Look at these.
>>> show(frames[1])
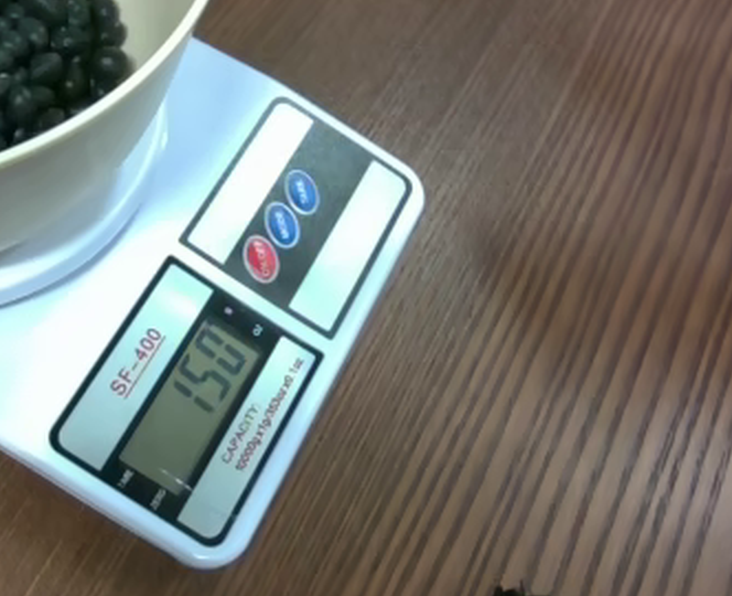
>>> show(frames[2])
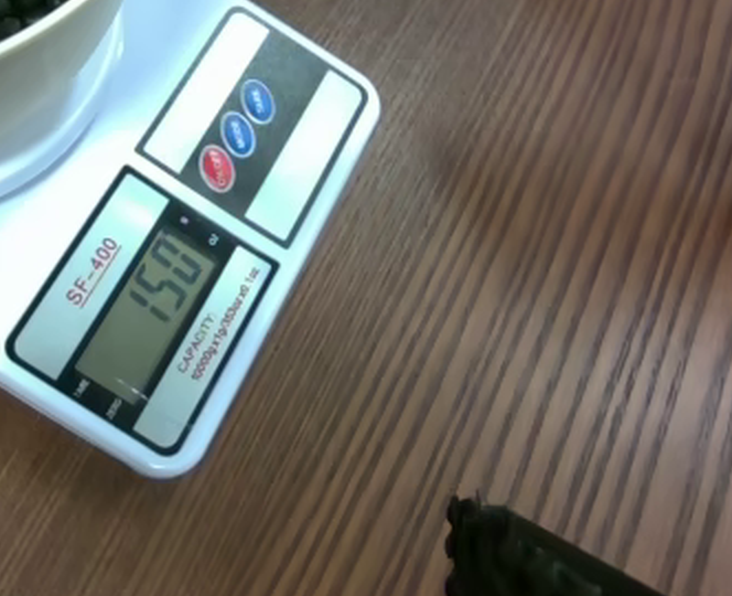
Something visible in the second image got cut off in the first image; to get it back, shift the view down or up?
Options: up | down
down
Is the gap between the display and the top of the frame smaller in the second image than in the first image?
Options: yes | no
yes
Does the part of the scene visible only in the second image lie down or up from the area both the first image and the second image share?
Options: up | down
down
